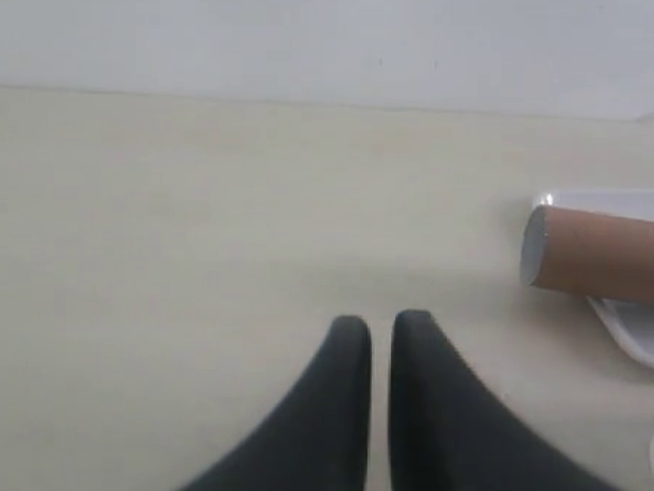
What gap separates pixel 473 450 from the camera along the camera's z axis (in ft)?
0.24

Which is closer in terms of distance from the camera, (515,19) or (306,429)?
(306,429)

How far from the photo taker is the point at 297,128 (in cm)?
64.1

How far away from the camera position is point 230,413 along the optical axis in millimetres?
361

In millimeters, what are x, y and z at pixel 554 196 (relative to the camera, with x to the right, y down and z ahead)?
(174, -37, 540)

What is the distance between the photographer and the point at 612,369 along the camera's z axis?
397 millimetres

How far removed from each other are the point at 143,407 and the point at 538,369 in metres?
0.21

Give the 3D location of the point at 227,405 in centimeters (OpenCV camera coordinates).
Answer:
(-4.8, 7.8, 36.6)

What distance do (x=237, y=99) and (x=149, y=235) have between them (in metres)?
0.24

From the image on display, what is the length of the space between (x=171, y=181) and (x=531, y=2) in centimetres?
35.5

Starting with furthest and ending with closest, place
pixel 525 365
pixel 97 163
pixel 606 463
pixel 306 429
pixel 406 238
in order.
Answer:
pixel 97 163
pixel 406 238
pixel 525 365
pixel 606 463
pixel 306 429

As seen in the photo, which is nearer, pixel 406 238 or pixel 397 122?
pixel 406 238

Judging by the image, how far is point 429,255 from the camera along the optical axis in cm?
48.3

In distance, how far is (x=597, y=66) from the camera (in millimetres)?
667

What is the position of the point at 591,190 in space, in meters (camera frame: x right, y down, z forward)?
(0.207, -0.043, 0.552)

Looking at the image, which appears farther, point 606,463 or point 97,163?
point 97,163

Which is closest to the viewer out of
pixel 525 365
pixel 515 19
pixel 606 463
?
pixel 606 463

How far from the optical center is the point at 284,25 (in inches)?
25.43

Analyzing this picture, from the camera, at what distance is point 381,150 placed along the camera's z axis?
61.1 cm

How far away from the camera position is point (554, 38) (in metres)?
0.65

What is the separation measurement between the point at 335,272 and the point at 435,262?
6.8cm

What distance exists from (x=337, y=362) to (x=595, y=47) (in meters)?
0.64

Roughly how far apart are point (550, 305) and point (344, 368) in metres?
0.37
